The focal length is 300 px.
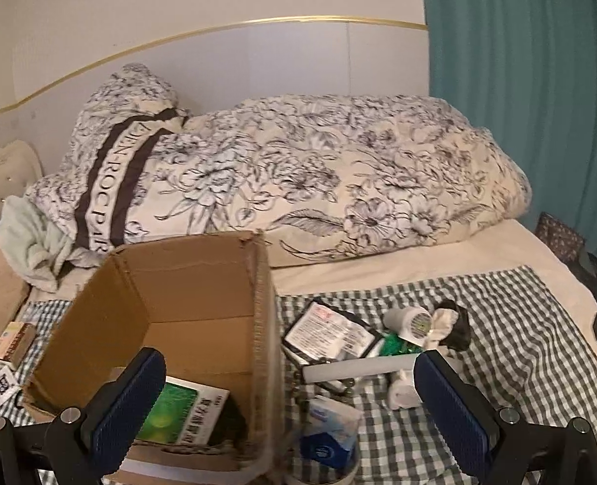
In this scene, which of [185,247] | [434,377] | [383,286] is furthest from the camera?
[383,286]

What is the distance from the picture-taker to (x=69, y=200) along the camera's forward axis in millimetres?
490

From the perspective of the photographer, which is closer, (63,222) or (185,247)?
(185,247)

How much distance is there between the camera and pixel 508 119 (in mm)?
1129

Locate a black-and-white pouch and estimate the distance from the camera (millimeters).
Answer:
(326, 331), 369 millimeters

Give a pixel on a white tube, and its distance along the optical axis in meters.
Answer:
[360,366], 0.311 meters

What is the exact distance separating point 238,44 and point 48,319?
1120mm

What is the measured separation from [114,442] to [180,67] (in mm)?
1318

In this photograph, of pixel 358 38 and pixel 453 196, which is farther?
pixel 358 38

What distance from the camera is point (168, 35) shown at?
0.953 m

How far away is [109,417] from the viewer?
0.197ft

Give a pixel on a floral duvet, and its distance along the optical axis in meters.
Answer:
(326, 174), 0.561 meters

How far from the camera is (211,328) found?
42.9 centimetres

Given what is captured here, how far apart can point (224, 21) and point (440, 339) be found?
1263mm

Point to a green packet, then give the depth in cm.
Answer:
(183, 415), 22.6 cm

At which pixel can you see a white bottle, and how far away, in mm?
[409,322], 331 mm

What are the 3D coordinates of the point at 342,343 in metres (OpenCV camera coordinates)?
(0.055, 0.126, 0.362)

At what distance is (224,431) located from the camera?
0.221 metres

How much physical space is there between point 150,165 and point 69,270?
37.5 cm

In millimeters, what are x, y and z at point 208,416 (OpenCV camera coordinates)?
(-79, 152, 227)

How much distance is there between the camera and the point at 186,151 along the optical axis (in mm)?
559

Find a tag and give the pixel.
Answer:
(4,383)

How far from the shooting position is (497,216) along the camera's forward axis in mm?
596
